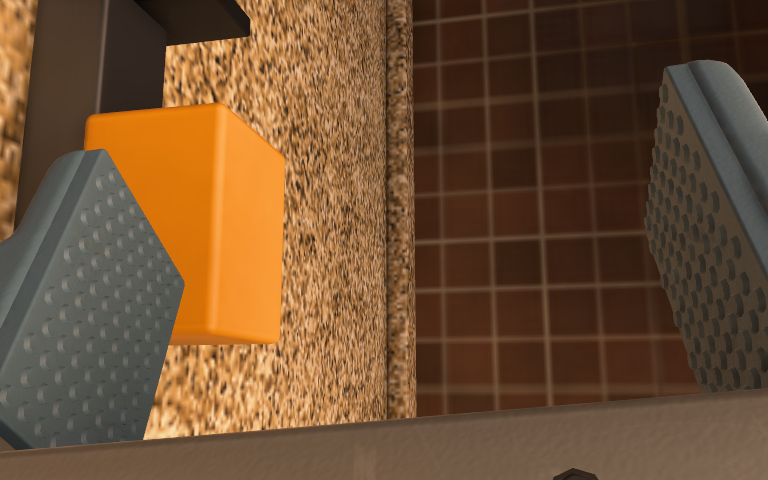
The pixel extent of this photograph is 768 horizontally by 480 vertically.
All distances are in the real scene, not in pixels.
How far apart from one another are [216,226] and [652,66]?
2.581ft

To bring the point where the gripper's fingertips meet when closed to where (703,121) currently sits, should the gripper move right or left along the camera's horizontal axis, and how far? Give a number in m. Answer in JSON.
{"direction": "right", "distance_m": 0.045}

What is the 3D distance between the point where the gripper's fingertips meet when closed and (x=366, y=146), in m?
0.587

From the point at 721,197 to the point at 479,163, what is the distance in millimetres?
803

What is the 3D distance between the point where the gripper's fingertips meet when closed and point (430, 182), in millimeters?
769

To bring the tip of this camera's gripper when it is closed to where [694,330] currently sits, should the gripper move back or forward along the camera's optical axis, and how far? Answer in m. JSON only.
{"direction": "back", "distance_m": 0.022}

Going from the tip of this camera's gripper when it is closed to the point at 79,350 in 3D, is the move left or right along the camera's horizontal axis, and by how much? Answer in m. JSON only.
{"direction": "left", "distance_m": 0.048}

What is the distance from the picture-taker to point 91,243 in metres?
0.115

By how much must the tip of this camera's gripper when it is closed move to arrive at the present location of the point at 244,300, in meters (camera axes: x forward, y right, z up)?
(0.087, -0.044, -0.028)

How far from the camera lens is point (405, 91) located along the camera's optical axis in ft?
2.658

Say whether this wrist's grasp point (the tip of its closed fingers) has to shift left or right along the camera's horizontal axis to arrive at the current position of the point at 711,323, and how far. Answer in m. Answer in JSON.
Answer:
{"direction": "right", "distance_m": 0.046}

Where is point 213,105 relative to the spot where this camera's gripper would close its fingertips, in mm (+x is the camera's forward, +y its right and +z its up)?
(80, -52, 31)

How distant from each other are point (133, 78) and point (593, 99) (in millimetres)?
721

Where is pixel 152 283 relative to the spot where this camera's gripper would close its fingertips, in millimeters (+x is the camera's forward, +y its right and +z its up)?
(3, -45, -18)

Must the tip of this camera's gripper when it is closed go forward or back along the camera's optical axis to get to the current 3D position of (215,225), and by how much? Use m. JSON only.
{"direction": "forward", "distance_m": 0.073}

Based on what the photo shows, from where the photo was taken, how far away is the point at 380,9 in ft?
2.656

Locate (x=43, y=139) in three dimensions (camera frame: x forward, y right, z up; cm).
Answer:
(23.0, -11.2, 3.3)

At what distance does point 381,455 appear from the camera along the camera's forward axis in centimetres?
6.6

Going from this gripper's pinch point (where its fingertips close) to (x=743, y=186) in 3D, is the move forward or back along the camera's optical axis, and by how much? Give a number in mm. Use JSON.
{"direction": "back", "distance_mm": 41}

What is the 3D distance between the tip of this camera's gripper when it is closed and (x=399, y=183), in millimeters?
659
